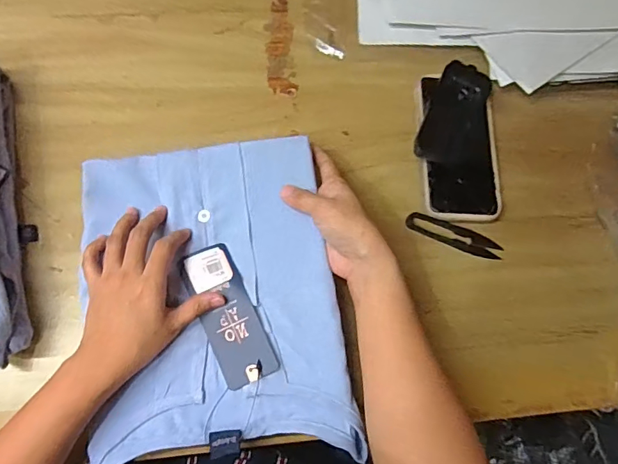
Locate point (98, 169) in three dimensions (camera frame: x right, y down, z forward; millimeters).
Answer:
(-189, -55, 414)

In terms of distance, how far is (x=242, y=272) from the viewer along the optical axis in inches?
15.65

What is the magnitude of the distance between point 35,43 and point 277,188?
292mm

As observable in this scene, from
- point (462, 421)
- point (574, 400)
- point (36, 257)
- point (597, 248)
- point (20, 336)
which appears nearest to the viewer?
point (462, 421)

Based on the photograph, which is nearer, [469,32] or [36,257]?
[36,257]

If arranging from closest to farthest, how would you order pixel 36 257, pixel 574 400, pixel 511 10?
pixel 36 257
pixel 574 400
pixel 511 10

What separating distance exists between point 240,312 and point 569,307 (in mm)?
324

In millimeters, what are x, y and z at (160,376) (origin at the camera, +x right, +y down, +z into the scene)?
(-122, 118, 369)

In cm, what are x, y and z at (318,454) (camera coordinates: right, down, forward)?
(1.0, 23.1, 47.0)

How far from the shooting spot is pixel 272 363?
1.237 ft

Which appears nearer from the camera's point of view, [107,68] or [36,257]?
[36,257]

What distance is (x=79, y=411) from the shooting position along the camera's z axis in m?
0.320

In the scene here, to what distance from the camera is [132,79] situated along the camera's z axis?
0.486 metres

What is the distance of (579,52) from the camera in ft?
1.726

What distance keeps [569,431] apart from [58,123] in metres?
0.826

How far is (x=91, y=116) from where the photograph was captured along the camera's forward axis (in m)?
0.463

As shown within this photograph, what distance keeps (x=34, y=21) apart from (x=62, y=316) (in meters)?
0.301

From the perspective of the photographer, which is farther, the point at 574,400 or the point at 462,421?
the point at 574,400

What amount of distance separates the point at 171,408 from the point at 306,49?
38.5cm

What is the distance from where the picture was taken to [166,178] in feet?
1.371

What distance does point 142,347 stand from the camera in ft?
1.128

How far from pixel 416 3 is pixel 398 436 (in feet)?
1.497

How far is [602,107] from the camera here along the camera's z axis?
1.779ft
